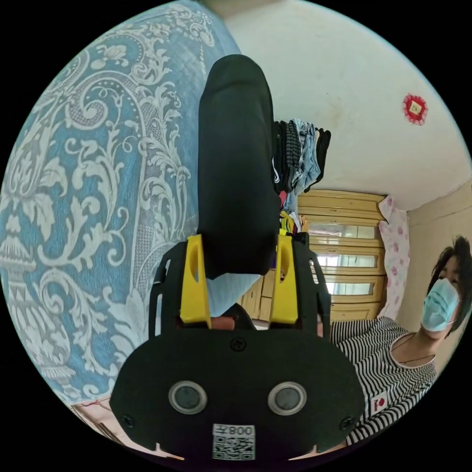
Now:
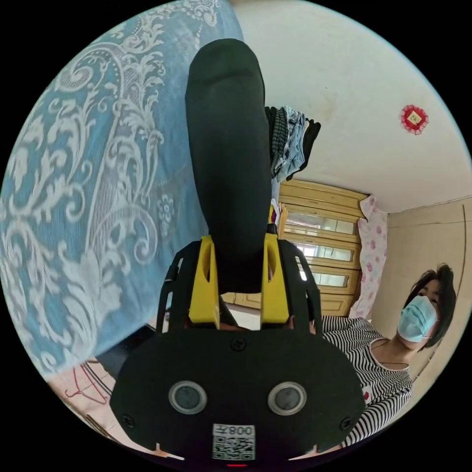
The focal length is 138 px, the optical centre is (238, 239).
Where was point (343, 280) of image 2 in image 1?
[368, 287]
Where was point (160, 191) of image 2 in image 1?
[192, 225]
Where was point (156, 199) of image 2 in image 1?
[189, 233]
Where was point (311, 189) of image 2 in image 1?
[329, 197]
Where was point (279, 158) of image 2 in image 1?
[294, 172]
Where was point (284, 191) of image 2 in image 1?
[303, 203]
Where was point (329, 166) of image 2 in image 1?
[344, 172]
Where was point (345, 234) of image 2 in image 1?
[367, 239]
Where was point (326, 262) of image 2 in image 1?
[351, 271]
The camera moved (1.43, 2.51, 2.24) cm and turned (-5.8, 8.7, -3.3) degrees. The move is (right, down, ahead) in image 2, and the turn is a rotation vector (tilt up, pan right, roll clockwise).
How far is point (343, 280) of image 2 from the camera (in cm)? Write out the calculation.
Same point in image 1: (368, 287)
Lens distortion: too large to triangulate
Depth ~ 199.5 cm
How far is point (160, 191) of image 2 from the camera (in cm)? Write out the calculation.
Same point in image 1: (192, 225)
Lens distortion: too large to triangulate
Depth ~ 20.1 cm
